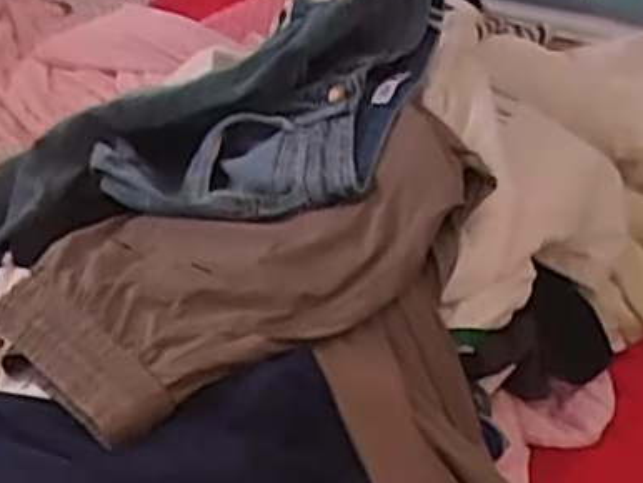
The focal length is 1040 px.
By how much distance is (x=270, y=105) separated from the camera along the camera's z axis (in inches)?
37.20

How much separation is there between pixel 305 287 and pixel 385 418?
113mm

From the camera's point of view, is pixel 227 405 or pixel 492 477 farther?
pixel 492 477

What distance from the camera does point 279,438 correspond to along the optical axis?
2.071 ft

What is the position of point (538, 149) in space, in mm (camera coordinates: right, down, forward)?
(195, -83, 925)

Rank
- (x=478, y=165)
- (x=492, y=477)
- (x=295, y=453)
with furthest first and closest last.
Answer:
(x=478, y=165) > (x=492, y=477) > (x=295, y=453)

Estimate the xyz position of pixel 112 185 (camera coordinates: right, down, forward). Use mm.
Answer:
(-181, -48, 905)

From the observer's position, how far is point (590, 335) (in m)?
0.929

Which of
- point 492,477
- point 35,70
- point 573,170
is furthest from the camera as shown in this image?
point 35,70

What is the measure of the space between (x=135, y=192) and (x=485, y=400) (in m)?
0.341

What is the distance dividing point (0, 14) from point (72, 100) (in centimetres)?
26.0

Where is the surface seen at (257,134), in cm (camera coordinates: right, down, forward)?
(-5.8, -9.7, 94.1)

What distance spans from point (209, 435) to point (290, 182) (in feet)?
0.905

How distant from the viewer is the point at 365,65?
94.9 centimetres

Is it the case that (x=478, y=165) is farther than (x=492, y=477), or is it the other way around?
(x=478, y=165)

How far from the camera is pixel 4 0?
145.3 cm

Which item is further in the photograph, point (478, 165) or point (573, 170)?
point (573, 170)

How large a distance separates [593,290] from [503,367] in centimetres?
17.0

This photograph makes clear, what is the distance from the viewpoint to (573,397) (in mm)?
887

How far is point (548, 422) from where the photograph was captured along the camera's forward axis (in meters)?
0.876

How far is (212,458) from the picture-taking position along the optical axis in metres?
0.613

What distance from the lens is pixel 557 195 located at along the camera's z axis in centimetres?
90.2

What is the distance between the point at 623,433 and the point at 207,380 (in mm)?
394
